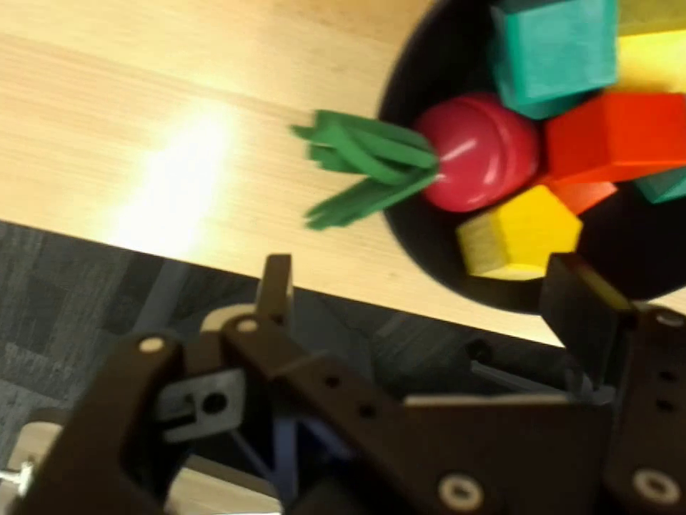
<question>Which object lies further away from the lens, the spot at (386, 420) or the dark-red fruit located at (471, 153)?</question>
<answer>The dark-red fruit located at (471, 153)</answer>
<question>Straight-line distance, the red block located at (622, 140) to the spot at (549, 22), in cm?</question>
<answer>Approximately 5 centimetres</answer>
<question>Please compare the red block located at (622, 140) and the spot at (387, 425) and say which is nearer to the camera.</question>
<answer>The spot at (387, 425)</answer>
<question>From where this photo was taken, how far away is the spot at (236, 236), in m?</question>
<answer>Approximately 0.33 metres</answer>
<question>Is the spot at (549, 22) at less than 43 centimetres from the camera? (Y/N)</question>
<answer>Y</answer>
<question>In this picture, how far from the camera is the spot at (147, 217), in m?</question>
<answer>Approximately 0.32 metres</answer>
